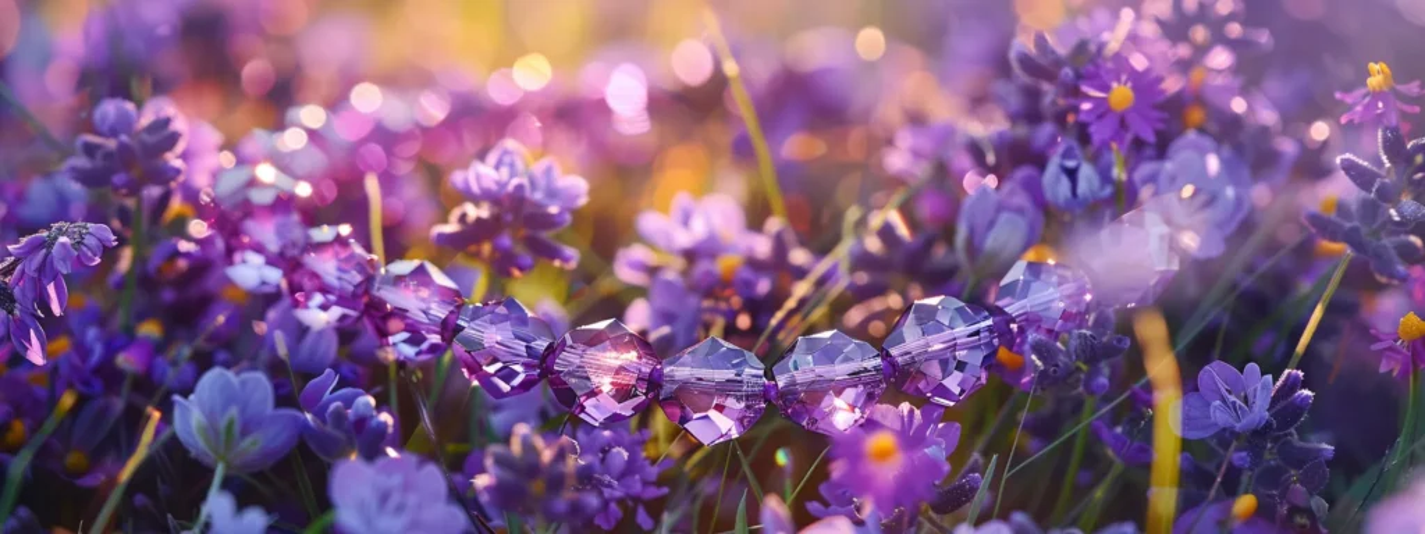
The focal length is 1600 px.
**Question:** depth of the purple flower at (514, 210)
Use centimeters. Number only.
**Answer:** 20.8

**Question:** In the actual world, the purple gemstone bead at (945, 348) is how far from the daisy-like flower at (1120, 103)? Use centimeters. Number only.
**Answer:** 4.7

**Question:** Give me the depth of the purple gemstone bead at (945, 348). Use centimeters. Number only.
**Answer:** 18.1

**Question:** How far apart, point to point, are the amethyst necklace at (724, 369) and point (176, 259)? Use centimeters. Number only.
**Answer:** 8.1

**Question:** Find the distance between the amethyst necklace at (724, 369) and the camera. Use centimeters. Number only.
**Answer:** 17.8

